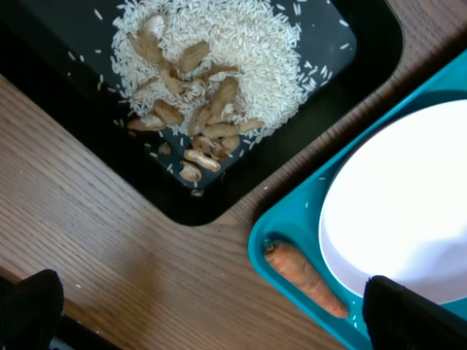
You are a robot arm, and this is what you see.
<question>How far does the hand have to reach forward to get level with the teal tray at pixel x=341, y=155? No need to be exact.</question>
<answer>That'd be 15 centimetres.</answer>
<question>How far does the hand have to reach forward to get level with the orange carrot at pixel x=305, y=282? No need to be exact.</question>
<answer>That'd be 13 centimetres.</answer>
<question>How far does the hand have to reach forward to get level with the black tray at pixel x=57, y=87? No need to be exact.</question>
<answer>That'd be 15 centimetres.</answer>
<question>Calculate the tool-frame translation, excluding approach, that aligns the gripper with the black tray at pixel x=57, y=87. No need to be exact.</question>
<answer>To line the gripper up with the black tray at pixel x=57, y=87 in its own frame, it should move 11 centimetres left and 3 centimetres up.</answer>
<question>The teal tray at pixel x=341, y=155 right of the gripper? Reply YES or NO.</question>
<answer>YES</answer>
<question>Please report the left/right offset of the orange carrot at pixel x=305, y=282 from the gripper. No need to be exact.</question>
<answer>My estimate is 8 centimetres right.</answer>
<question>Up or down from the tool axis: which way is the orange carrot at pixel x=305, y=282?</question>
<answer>To aim directly at the orange carrot at pixel x=305, y=282, the end effector must shift, in its own frame, down.</answer>
